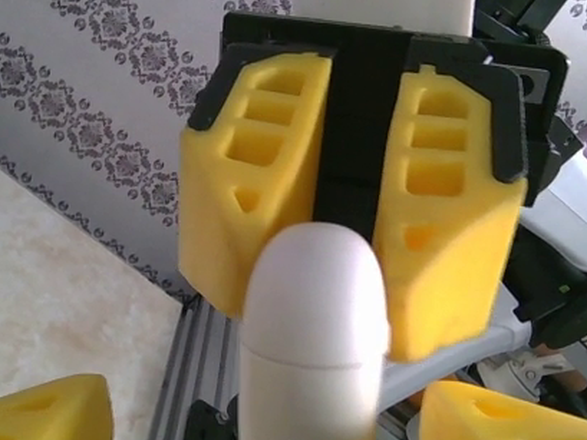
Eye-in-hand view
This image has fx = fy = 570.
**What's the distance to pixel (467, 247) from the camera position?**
Roughly 97 millimetres

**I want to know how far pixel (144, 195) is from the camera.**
Roughly 740 millimetres

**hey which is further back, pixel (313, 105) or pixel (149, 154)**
Pixel (149, 154)

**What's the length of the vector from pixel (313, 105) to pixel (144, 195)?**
Roughly 651 millimetres

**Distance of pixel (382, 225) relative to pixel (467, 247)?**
Roughly 14 millimetres

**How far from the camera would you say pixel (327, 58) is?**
Roughly 140 millimetres

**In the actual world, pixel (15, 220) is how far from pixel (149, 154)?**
Roughly 187 millimetres

